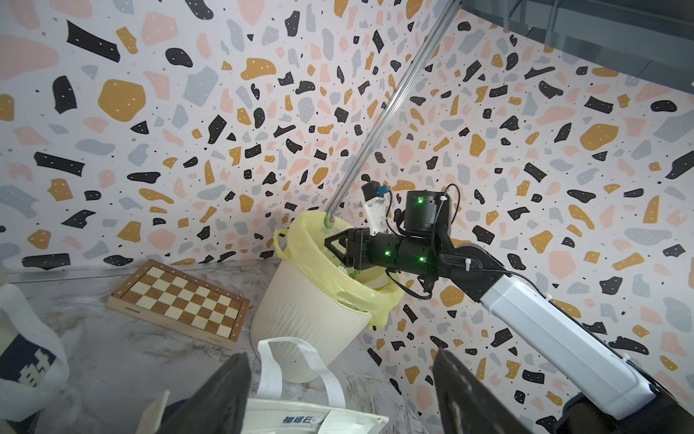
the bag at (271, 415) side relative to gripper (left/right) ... left
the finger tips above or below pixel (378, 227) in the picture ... below
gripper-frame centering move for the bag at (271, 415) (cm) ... 6 left / 15 down
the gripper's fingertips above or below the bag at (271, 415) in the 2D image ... above
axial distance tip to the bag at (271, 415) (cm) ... 6
